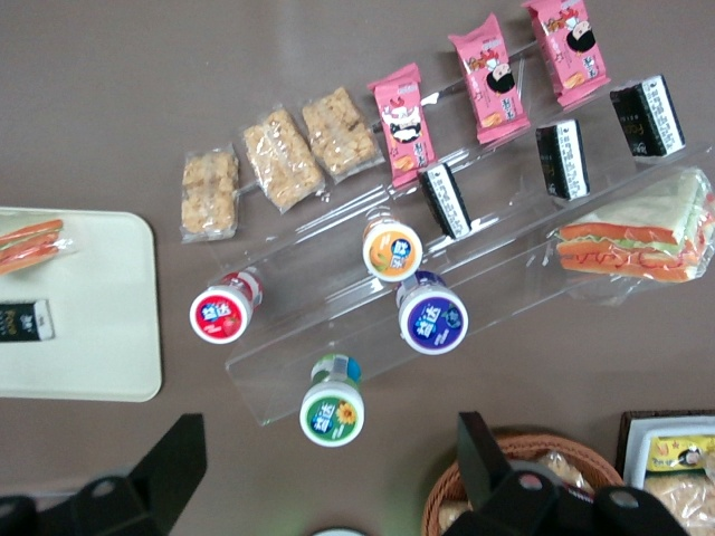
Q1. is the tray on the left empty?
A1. no, it has items on it

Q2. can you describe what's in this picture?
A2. a top-down view of wrapped snacks, small round-lidded containers and sandwiches around a clear plastic rack on a grayish-brown table, with a white tray on the left and dark gripper parts at the bottom.

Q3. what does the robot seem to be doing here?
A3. sorting or arranging snacks

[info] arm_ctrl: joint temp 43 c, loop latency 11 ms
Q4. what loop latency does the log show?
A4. 11 ms

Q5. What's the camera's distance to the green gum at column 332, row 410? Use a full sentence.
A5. The distance from the camera to the green gum at column 332, row 410 comes out to 36.4 cm.

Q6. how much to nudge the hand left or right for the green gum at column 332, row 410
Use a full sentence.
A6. The arm's lateral step to align the jaws with the green gum at column 332, row 410 is 1.7 cm left.

